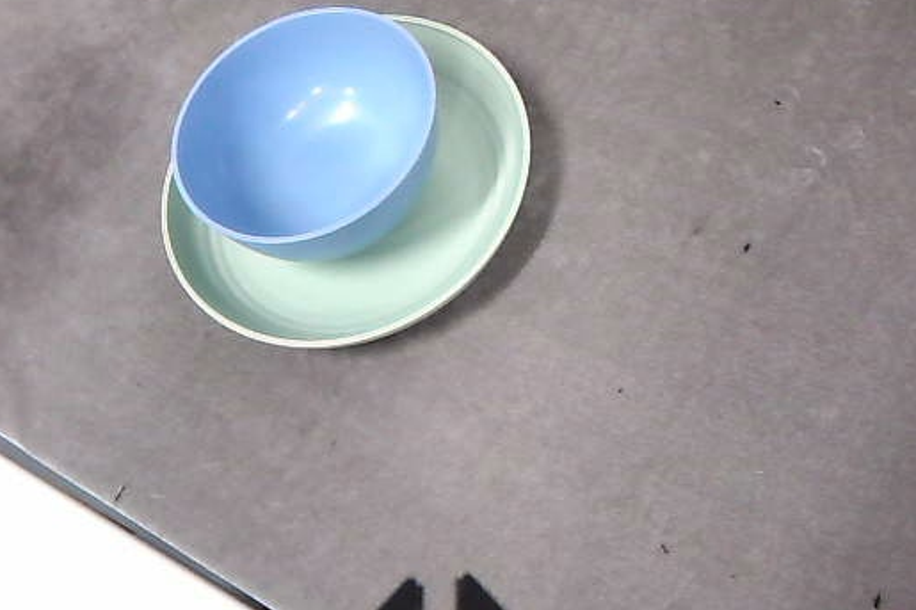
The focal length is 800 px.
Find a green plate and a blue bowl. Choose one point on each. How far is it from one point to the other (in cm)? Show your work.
Green plate: at (363, 297), depth ~ 41.0 cm
Blue bowl: at (305, 134), depth ~ 43.9 cm
Difference across the image ~ 9.9 cm
Depth difference = 43.9 - 41.0 = 2.9 cm
Straight-line distance = sqrt(difference across the image**2 + depth difference**2) = sqrt(9.9**2 + 2.9**2) = 10.3 cm
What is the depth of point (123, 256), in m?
0.46
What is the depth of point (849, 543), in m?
0.33
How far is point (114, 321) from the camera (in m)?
0.45
